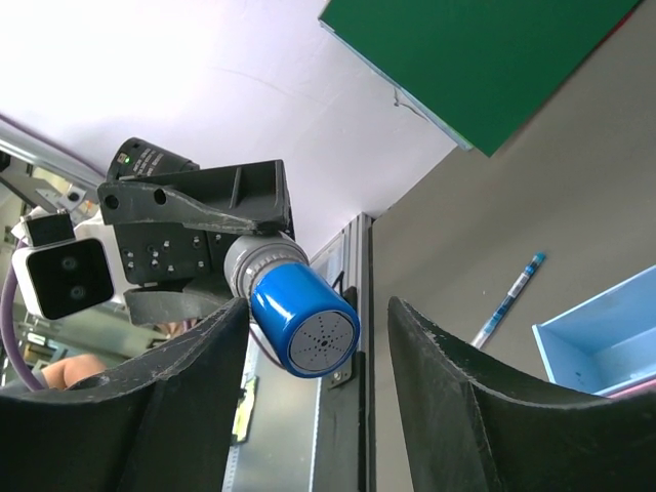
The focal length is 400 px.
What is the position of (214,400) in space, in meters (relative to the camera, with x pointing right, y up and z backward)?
(-0.029, -0.038, -0.101)

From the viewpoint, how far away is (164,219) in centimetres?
20.2

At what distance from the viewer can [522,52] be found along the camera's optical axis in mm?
527

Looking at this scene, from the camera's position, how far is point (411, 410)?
0.364ft

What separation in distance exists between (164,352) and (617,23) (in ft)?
2.157

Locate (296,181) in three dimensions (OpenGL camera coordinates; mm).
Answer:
(-70, 151, -903)

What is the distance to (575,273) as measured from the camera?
0.418 meters

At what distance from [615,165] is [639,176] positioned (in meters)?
0.034

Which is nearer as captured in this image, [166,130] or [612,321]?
[612,321]

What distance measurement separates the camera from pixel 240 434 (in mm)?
1009

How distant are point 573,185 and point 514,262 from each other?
0.113 metres

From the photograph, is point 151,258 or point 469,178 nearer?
point 151,258

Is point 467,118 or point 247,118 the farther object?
point 247,118

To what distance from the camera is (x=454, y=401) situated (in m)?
0.075

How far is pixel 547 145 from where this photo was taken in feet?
1.735

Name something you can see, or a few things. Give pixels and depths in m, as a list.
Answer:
- blue pen [507, 299]: 0.472 m
- light-blue bin [605, 328]: 0.341 m

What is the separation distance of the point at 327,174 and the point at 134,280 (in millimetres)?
683

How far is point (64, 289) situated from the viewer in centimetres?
22.9
